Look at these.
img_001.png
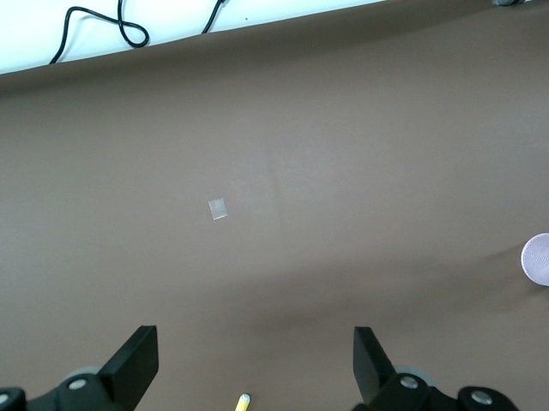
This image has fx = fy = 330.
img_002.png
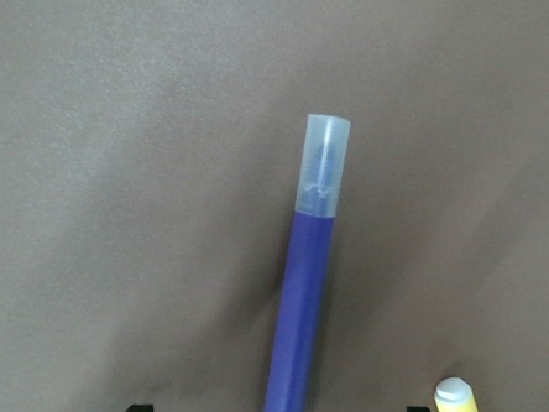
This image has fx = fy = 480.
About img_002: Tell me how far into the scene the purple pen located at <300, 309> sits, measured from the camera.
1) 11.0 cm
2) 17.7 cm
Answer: 2
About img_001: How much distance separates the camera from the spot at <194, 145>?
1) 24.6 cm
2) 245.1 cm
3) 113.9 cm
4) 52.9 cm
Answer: 4
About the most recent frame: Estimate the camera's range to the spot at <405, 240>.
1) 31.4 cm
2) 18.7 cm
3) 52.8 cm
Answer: 2
